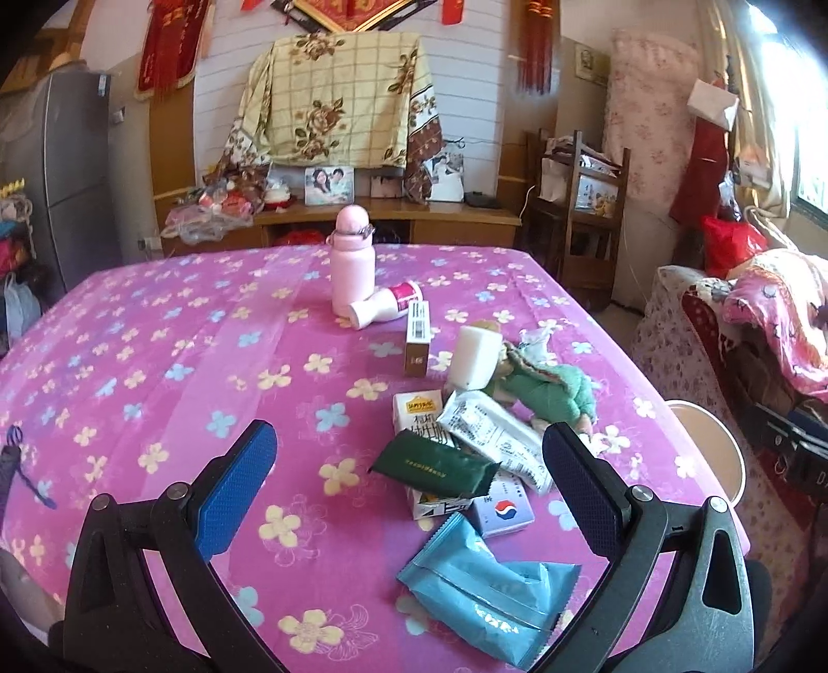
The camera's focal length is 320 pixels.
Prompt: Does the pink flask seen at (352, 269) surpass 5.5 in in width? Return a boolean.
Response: False

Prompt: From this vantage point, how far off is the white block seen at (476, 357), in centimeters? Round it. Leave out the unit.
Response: 29

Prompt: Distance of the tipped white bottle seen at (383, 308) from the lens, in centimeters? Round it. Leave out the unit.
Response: 46

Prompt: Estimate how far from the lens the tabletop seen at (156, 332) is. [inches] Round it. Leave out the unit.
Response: 17

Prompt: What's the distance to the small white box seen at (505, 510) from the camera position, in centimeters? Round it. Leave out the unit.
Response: 22

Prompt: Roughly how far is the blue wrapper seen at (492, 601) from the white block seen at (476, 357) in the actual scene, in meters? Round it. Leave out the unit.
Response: 0.21

